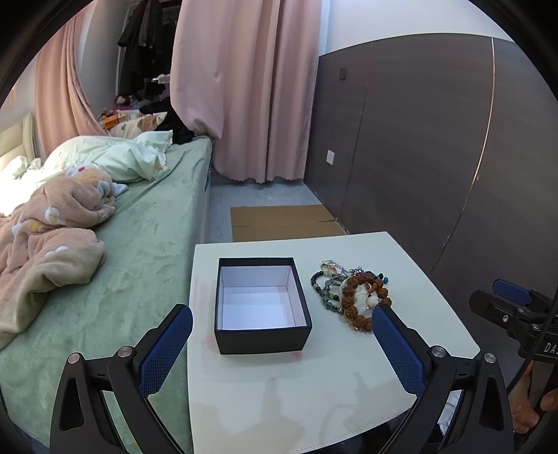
Could you estimate how far the surface at (x=409, y=242) is from the camera? I need it in cm. A rough figure will do. Spell it out. -> seventy-eight centimetres
Where along the depth axis is the surface at (x=263, y=207), counting from the camera? I need it in cm. A rough figure will do. Spell it out. -> one hundred forty-three centimetres
Can you tell if the surface at (x=126, y=298) is closer to the camera than the surface at (x=152, y=146)? Return a boolean. -> true
